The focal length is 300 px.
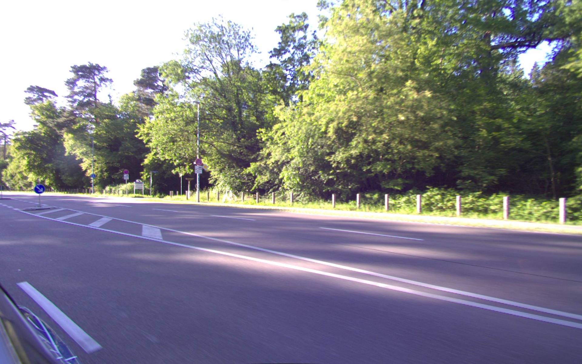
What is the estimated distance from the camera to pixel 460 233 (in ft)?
26.9

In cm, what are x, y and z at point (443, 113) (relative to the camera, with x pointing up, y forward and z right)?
(290, 1335, 694)

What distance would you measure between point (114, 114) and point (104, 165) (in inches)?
410

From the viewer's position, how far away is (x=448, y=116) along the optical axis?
1548 cm

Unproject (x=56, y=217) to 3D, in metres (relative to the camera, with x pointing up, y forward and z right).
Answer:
(-1.83, 15.65, -11.90)

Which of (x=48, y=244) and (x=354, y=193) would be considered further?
(x=354, y=193)

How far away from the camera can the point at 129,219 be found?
44.3 ft

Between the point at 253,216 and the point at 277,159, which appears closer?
the point at 253,216

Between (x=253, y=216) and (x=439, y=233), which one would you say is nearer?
(x=439, y=233)

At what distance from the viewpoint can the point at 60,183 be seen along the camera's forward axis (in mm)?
65337

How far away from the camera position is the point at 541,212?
39.4 ft

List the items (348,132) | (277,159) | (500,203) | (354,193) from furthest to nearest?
(277,159)
(354,193)
(348,132)
(500,203)

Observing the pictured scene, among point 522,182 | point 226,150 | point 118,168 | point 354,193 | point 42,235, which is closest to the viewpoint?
point 42,235

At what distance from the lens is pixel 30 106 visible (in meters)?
71.3

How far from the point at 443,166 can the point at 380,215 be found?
16.5ft

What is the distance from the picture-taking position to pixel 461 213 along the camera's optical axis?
1318cm

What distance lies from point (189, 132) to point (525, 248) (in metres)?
25.6

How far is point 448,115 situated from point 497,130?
5090 mm

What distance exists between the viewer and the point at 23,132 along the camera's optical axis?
201ft

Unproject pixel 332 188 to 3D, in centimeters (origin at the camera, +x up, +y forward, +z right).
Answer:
(-43, 1841, 280)

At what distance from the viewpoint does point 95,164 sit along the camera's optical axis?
46179 millimetres

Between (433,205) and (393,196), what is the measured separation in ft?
8.34

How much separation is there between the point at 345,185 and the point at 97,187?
4761 centimetres
